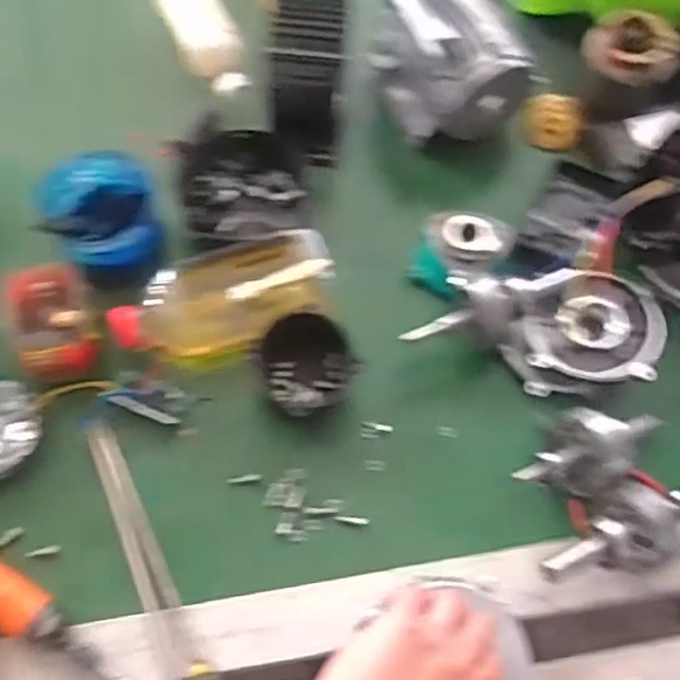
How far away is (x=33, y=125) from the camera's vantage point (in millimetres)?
977

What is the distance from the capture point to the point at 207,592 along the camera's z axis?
2.259 feet

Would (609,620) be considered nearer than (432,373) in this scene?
No

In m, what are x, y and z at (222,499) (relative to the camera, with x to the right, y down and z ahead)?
(-0.112, 0.154, 0.721)

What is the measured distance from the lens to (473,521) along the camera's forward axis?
741 millimetres

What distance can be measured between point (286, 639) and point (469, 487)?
0.23 m

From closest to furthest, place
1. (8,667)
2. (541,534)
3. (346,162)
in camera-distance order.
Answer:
(8,667) → (541,534) → (346,162)

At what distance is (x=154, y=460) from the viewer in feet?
2.37

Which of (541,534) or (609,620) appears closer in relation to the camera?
(541,534)

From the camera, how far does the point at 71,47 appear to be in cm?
97.5

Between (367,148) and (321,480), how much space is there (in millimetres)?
443

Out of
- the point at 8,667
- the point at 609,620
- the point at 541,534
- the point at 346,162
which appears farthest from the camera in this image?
the point at 609,620

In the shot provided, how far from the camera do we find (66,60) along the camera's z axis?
3.204ft

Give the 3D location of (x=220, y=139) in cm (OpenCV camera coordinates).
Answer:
(-13.3, -21.6, 86.2)

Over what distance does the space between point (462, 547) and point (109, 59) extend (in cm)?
73.9

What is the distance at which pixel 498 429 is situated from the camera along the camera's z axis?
79.1 cm

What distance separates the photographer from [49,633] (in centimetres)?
65.0

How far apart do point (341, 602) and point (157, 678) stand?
17.6 cm

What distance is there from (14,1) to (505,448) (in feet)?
2.50

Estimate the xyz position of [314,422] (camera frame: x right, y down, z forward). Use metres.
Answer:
(-0.026, 0.084, 0.756)

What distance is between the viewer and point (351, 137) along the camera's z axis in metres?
0.98

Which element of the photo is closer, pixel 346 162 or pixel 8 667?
pixel 8 667

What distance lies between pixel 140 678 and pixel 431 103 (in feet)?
2.11
